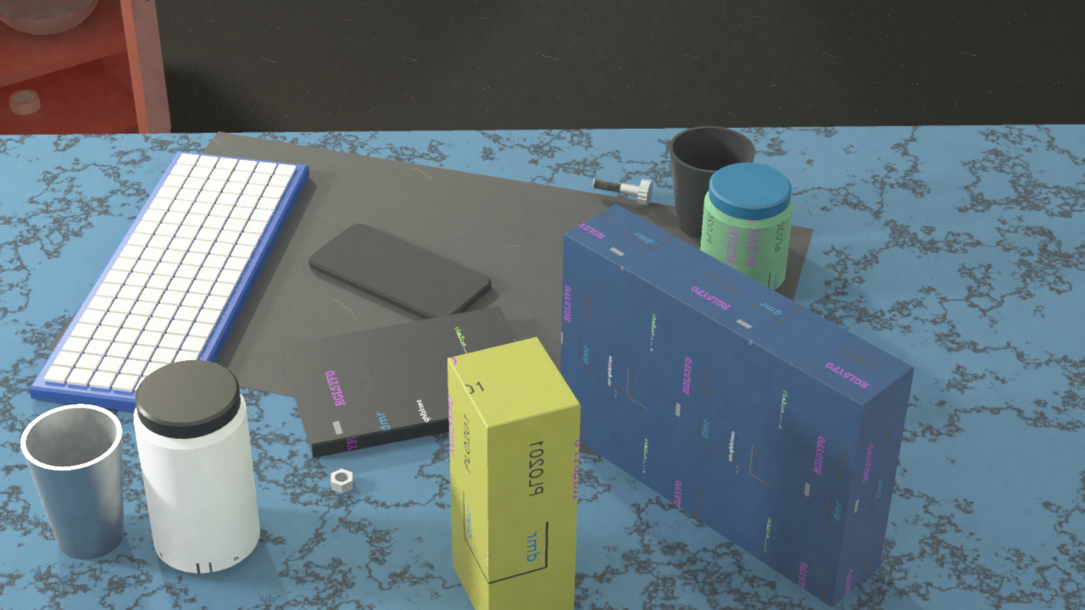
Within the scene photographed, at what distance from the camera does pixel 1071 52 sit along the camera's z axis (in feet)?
10.735

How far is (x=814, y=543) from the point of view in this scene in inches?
50.60

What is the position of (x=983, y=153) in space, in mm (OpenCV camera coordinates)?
(430, -147, 1784)

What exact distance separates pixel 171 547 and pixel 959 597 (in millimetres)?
565

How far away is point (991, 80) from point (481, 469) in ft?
7.263

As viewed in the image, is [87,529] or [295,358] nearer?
[87,529]

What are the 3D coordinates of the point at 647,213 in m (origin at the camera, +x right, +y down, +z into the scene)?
(0.097, -0.084, 1.694)

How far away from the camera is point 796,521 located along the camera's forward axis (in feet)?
4.228

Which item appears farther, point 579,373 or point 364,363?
point 364,363

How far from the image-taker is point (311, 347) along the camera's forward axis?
1509 millimetres

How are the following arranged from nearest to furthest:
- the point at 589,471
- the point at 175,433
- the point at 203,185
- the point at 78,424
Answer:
the point at 175,433 < the point at 78,424 < the point at 589,471 < the point at 203,185

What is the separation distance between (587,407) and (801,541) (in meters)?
0.208

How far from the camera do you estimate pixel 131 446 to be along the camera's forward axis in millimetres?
1431

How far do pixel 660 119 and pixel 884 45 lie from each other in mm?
491

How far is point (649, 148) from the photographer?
1784mm

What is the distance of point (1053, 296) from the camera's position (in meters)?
1.602

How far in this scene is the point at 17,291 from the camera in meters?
1.589
